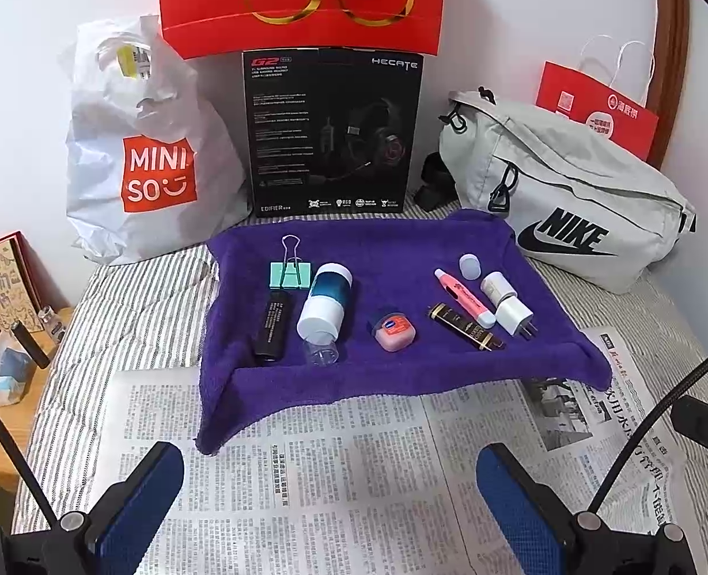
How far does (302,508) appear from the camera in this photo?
201 mm

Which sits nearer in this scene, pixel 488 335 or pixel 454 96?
pixel 488 335

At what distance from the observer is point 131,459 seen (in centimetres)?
20.7

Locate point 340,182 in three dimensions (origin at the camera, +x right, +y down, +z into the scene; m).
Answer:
(-0.017, -0.142, 0.462)

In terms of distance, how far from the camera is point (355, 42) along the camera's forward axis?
33.3 centimetres

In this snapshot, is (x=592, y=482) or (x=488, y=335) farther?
(x=488, y=335)

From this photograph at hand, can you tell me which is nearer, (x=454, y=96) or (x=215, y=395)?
(x=215, y=395)

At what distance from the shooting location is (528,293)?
364mm

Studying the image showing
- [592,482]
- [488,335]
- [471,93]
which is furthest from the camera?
[471,93]

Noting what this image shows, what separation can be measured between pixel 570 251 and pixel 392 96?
29.9cm

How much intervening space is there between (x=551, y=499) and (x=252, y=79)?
17.28 inches

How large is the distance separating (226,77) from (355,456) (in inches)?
18.00

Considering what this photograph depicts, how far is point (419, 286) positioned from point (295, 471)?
0.756ft

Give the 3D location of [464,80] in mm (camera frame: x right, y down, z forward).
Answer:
(173, -329, 466)

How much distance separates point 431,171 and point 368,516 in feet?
1.634

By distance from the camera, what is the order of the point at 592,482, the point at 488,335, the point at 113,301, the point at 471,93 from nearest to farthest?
the point at 592,482 → the point at 488,335 → the point at 113,301 → the point at 471,93

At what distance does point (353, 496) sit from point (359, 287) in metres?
0.212

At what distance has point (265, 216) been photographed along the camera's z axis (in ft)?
1.560

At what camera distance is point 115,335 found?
307mm

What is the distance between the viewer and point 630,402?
0.901ft

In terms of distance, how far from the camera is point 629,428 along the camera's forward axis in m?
0.253

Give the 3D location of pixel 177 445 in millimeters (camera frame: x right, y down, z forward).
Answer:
(-135, 117, 225)

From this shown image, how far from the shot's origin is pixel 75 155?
291mm
